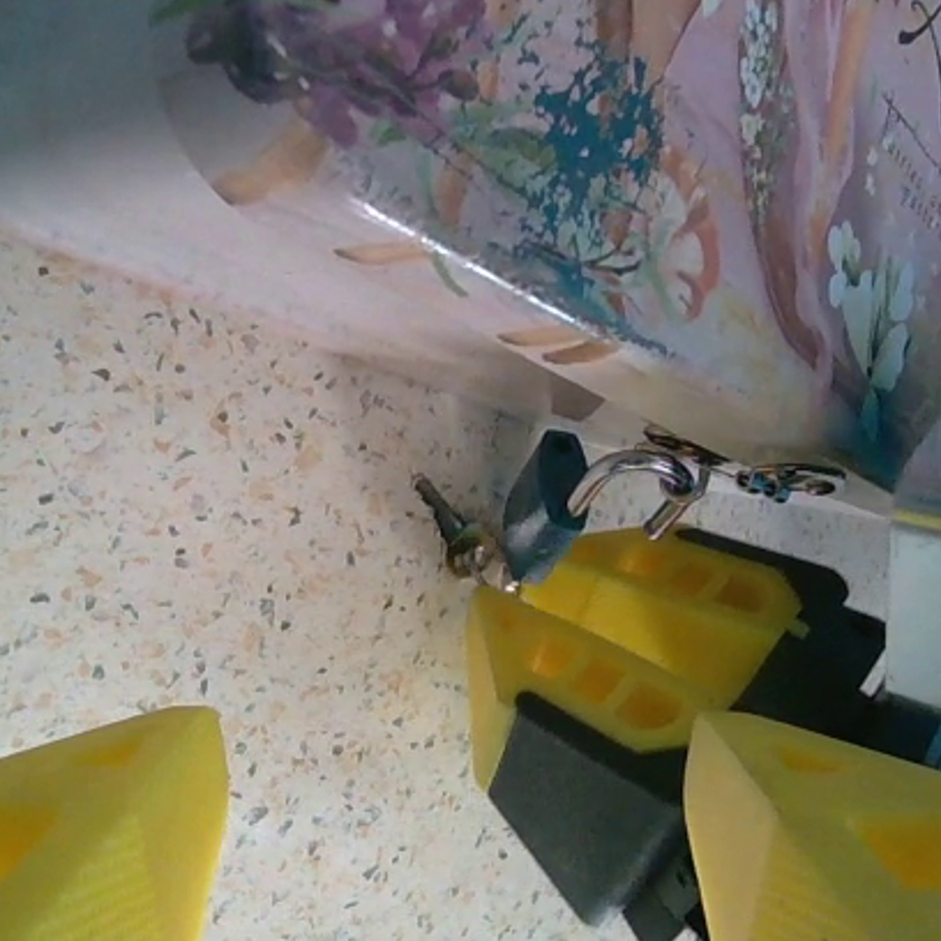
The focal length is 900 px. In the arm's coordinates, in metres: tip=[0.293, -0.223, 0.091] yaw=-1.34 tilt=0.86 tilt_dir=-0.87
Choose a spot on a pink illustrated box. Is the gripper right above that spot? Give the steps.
Pink illustrated box: at (628, 104)
Spot straight below the gripper: (113, 590)
Error right in the image ≈ 0.018 m
Error up in the image ≈ 0.067 m
Image right, in the arm's axes = (cos(yaw), sin(yaw)) = (cos(-1.34), sin(-1.34)) = (0.229, -0.973)
Image up, in the arm's axes = (-sin(yaw), cos(yaw)) = (0.973, 0.229)
Move = error right · image right + error up · image up = 0.018 · (0.229, -0.973) + 0.067 · (0.973, 0.229) = (0.069, -0.002) m
Target = tip + move = (0.293, -0.223) + (0.069, -0.002) = (0.362, -0.225) m
Length of the move = √(0.069² + (-0.002)²) = 0.069 m
Lined up (within 0.02 m)? 0.069 ≥ 0.02, so no
